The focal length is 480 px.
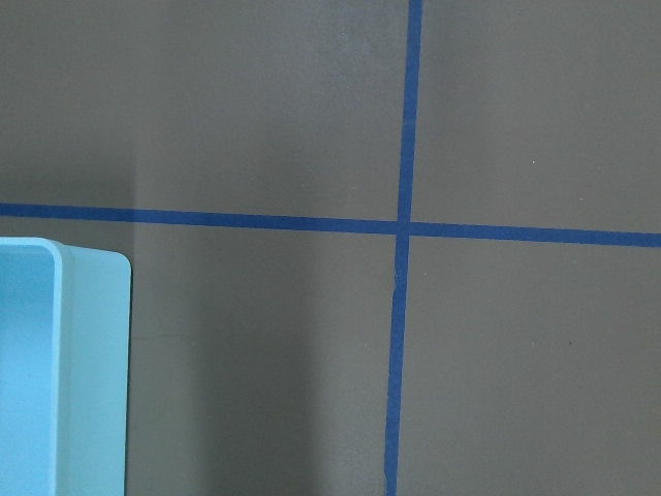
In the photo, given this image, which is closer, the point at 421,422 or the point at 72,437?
the point at 72,437

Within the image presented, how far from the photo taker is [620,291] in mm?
358

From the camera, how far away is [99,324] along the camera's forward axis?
0.316 meters

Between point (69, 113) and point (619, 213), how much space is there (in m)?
0.430

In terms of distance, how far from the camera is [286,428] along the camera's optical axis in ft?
1.207

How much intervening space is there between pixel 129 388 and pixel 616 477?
37.9 cm

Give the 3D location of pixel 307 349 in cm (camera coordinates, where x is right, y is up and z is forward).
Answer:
(-1.8, -8.0, 36.7)

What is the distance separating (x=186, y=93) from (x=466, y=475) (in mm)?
364

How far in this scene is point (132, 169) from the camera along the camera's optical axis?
37.2 cm

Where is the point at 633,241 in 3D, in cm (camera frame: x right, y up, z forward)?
(22.8, 0.4, 35.7)

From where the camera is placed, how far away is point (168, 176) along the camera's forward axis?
0.371m

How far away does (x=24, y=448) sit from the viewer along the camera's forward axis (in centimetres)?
37.2

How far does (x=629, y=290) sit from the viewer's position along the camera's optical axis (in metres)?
0.357

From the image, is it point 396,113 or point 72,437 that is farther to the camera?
point 396,113

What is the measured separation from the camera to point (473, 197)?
0.361 meters

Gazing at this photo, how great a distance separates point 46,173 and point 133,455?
232 millimetres

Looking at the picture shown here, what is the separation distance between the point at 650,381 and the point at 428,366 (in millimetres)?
167

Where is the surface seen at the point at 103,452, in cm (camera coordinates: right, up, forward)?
(-15.7, -14.3, 33.0)

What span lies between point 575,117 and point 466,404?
0.232 m

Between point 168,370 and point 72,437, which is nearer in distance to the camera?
point 72,437

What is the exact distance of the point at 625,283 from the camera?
1.173 ft
